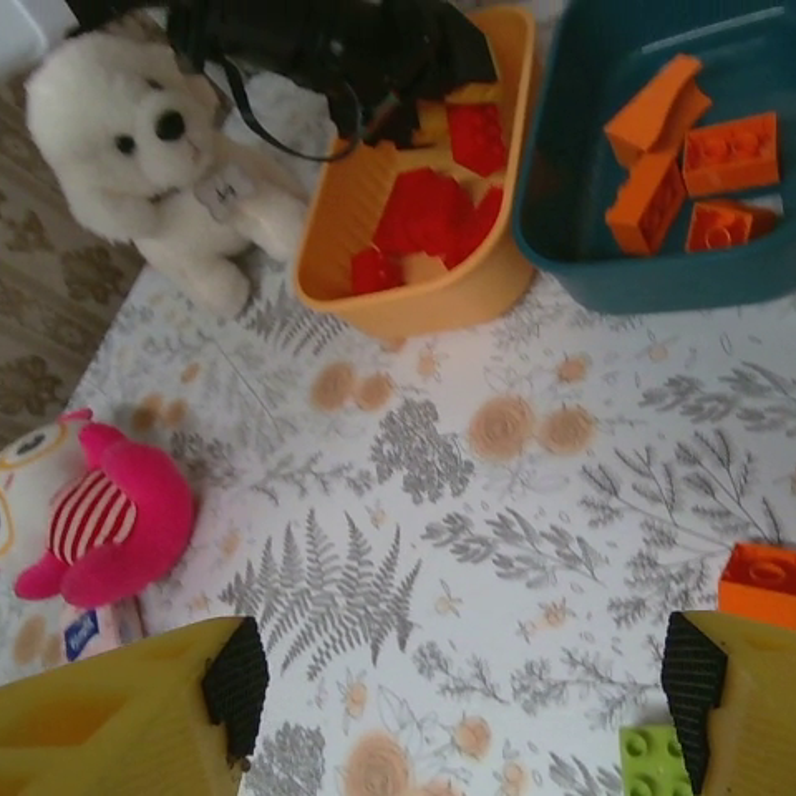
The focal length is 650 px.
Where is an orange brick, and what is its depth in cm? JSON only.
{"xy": [642, 214], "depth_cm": 35.3}
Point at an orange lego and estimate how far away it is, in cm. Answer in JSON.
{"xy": [730, 156], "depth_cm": 35.7}
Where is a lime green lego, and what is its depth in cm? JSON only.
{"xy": [654, 766], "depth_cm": 25.0}
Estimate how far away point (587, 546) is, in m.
0.322
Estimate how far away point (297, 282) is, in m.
0.428
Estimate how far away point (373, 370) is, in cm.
45.3
